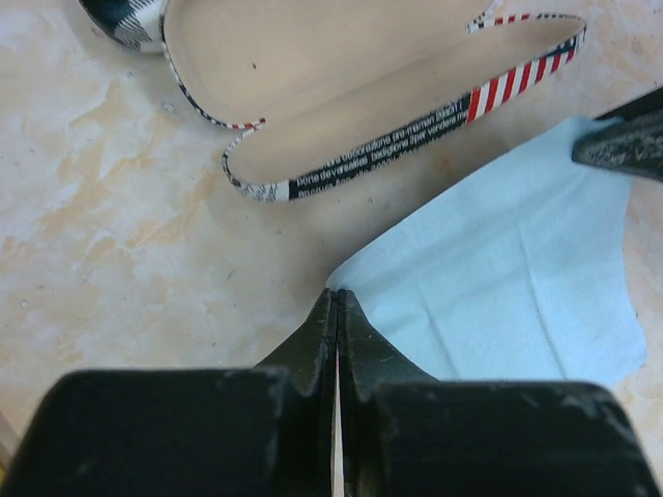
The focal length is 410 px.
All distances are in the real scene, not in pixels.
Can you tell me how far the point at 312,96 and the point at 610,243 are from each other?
160 mm

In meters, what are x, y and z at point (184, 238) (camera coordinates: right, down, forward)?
(-0.066, -0.005, 0.175)

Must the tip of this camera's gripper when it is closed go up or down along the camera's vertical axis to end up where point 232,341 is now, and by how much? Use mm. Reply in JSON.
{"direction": "down", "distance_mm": 20}

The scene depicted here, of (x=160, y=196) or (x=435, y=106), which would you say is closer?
(x=160, y=196)

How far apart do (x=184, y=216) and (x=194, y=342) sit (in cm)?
5.4

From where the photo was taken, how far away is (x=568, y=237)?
0.623 ft

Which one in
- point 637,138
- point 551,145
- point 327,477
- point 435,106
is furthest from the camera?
point 435,106

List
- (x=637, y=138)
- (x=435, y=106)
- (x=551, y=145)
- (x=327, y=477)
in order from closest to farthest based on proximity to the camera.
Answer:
(x=327, y=477) → (x=637, y=138) → (x=551, y=145) → (x=435, y=106)

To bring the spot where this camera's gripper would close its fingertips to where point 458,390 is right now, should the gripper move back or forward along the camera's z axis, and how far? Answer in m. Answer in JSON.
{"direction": "back", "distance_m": 0.116}

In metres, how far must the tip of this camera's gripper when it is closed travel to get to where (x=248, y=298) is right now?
0.048

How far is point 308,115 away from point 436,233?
8.1cm

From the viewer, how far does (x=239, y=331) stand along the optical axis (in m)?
0.174

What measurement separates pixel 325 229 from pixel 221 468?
157 millimetres

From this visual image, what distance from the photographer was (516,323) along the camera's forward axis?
190 mm

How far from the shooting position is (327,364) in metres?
0.083

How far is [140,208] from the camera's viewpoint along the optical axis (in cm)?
17.4

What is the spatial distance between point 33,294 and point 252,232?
92 mm

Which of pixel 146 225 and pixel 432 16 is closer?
pixel 146 225

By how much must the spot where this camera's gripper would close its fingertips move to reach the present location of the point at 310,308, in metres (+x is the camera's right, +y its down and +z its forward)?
(-0.013, 0.007, 0.030)

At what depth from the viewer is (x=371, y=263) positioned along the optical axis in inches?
6.34

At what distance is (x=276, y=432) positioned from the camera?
0.107 ft

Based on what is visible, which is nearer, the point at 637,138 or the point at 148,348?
the point at 637,138

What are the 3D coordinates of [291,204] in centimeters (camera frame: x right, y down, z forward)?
(-2.0, -2.0, 18.3)

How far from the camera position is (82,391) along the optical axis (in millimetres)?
33

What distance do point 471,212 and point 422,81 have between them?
0.075 metres

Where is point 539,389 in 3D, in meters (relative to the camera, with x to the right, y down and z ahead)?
(0.017, 0.012, 0.033)

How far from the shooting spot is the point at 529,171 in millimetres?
168
